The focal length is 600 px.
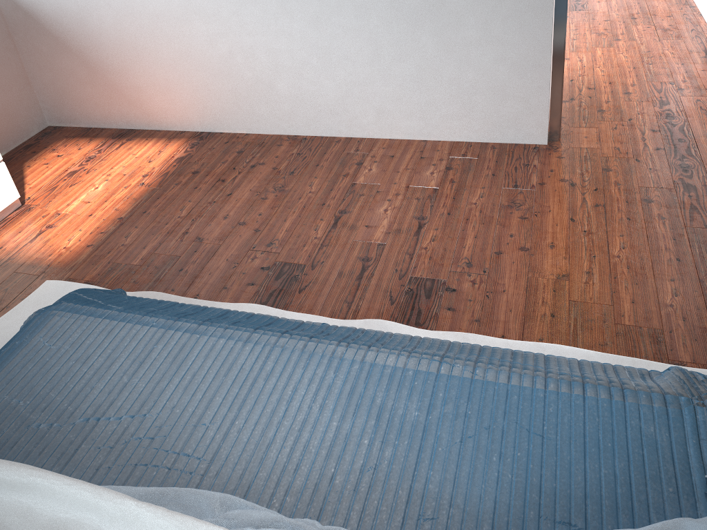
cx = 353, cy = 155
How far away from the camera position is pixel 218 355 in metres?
1.53

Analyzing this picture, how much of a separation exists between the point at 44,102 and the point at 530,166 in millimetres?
2890

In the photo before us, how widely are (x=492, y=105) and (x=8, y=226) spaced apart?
2321mm

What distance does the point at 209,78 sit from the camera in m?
3.24

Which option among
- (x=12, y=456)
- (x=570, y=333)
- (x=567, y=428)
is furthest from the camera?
(x=570, y=333)

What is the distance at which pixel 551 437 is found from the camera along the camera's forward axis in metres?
1.23

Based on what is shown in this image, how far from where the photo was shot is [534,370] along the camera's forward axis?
4.61ft

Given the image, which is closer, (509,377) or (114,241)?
(509,377)

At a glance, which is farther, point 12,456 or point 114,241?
point 114,241

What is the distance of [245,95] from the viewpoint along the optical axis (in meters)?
3.22

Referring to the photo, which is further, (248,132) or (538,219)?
(248,132)

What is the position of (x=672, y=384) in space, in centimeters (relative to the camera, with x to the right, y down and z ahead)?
(71, 51, 134)

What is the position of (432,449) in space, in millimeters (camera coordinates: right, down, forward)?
(163, 606, 1241)

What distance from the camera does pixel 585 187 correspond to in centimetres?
251

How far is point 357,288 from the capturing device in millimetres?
2138

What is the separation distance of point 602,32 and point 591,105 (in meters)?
1.14

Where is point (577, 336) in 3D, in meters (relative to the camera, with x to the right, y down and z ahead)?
(0.68, 0.55, 1.83)

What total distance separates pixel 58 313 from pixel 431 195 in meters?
1.49

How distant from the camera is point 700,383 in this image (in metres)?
1.37

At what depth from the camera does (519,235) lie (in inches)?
90.0

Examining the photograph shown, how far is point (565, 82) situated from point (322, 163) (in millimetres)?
1509

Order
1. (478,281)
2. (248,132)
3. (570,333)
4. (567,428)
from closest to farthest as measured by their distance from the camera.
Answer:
(567,428) < (570,333) < (478,281) < (248,132)

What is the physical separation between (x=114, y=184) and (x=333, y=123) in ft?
3.76
